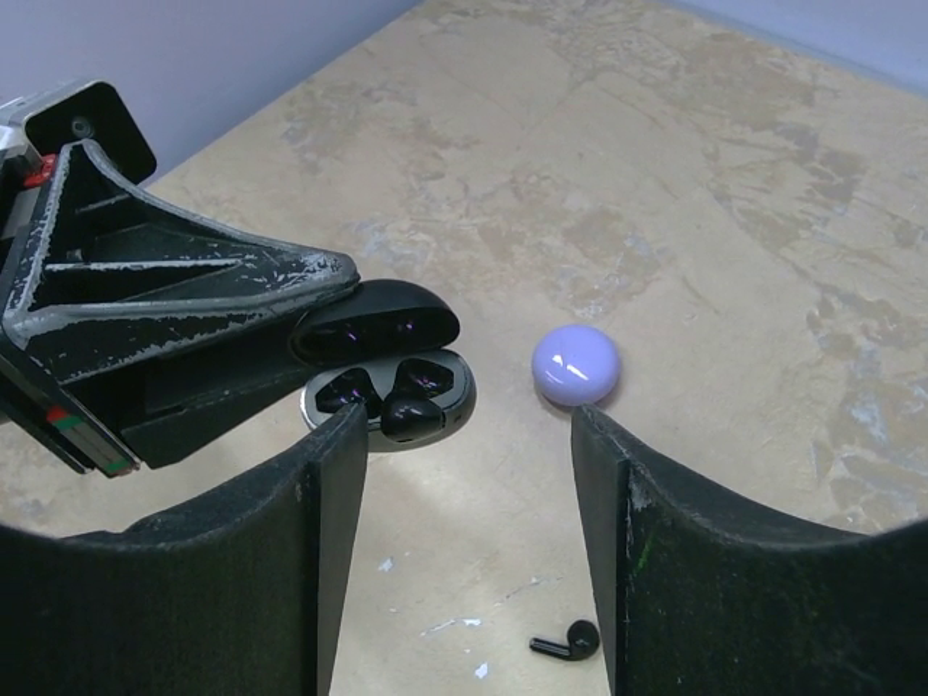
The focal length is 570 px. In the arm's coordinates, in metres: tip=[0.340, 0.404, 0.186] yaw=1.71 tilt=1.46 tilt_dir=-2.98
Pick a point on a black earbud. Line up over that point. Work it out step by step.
Black earbud: pixel (413, 418)
Where the gripper would land: (530, 562)
Gap right in the picture ≈ -0.015 m
Gap up in the picture ≈ 0.000 m
Picture right, in the arm's axes = (cos(yaw), sin(yaw)) = (cos(1.71), sin(1.71)) = (-0.139, 0.990)
Picture up, in the arm's axes = (-sin(yaw), cos(yaw)) = (-0.990, -0.139)
Move = gap right · picture right + gap up · picture up = -0.015 · (-0.139, 0.990) + 0.000 · (-0.990, -0.139) = (0.002, -0.015) m
New position = tip + move = (0.340, 0.404) + (0.002, -0.015) = (0.342, 0.389) m
Length of the move = √(0.002² + (-0.015)²) = 0.015 m
Lined up to begin with (within 0.02 m)? 0.015 < 0.02, so yes
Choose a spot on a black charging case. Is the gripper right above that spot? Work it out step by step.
Black charging case: pixel (380, 326)
Where the gripper would land: (530, 562)
Gap right in the picture ≈ -0.022 m
Gap up in the picture ≈ 0.023 m
Picture right, in the arm's axes = (cos(yaw), sin(yaw)) = (cos(1.71), sin(1.71)) = (-0.139, 0.990)
Picture up, in the arm's axes = (-sin(yaw), cos(yaw)) = (-0.990, -0.139)
Move = gap right · picture right + gap up · picture up = -0.022 · (-0.139, 0.990) + 0.023 · (-0.990, -0.139) = (-0.020, -0.025) m
New position = tip + move = (0.340, 0.404) + (-0.020, -0.025) = (0.320, 0.379) m
Length of the move = √((-0.020)² + (-0.025)²) = 0.032 m
Lined up (within 0.02 m)? 0.032 ≥ 0.02, so no
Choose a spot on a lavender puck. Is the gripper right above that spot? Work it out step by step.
Lavender puck: pixel (579, 364)
Where the gripper would land: (530, 562)
Gap right in the picture ≈ 0.035 m
Gap up in the picture ≈ 0.099 m
Picture right, in the arm's axes = (cos(yaw), sin(yaw)) = (cos(1.71), sin(1.71)) = (-0.139, 0.990)
Picture up, in the arm's axes = (-sin(yaw), cos(yaw)) = (-0.990, -0.139)
Move = gap right · picture right + gap up · picture up = 0.035 · (-0.139, 0.990) + 0.099 · (-0.990, -0.139) = (-0.103, 0.021) m
New position = tip + move = (0.340, 0.404) + (-0.103, 0.021) = (0.237, 0.425) m
Length of the move = √((-0.103)² + 0.021²) = 0.105 m
Lined up (within 0.02 m)? 0.105 ≥ 0.02, so no
